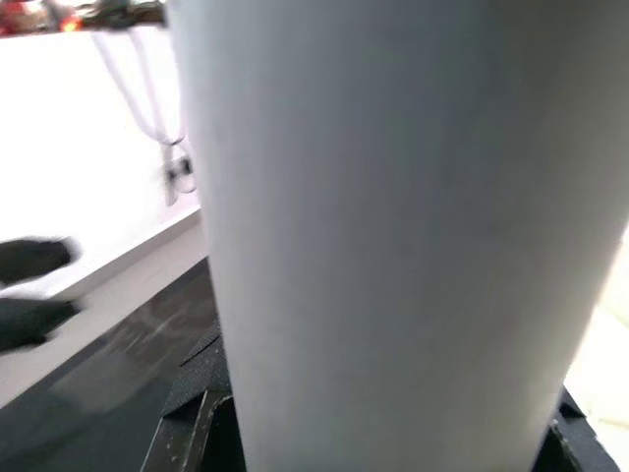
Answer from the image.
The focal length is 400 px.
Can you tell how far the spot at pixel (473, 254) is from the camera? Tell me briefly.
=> That's 4.6 cm.
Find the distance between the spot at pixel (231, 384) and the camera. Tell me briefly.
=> Maybe 6.8 cm.
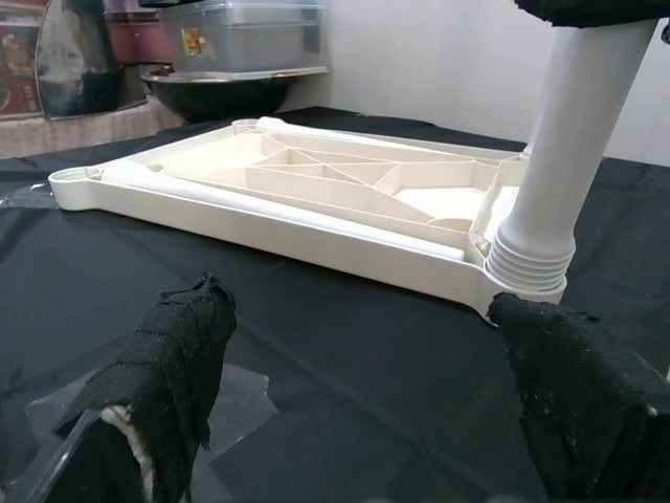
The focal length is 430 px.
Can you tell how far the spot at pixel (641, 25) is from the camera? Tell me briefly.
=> That's 19.1 cm.
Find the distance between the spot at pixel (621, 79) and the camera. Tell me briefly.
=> Maybe 20.3 cm.
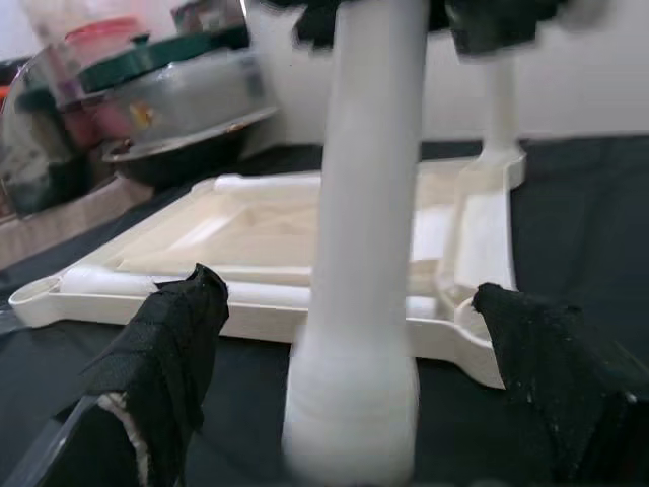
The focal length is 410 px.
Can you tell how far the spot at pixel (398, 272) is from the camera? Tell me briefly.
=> That's 13.0 cm.
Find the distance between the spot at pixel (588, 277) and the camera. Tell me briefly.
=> Maybe 31.6 cm.
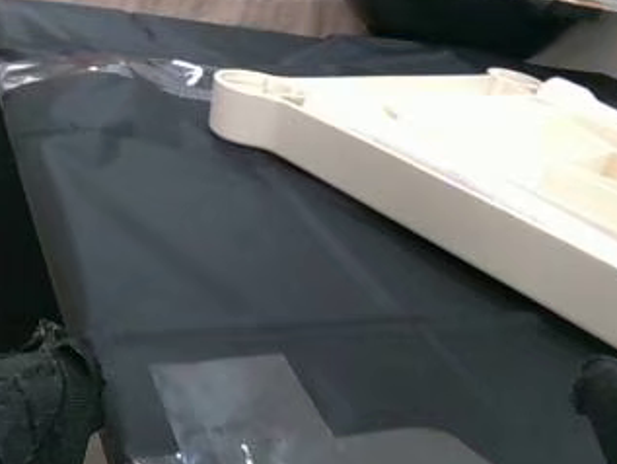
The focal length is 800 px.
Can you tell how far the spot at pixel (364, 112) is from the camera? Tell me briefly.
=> That's 49.5 cm.
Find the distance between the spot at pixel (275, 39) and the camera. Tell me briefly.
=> Maybe 77.5 cm.
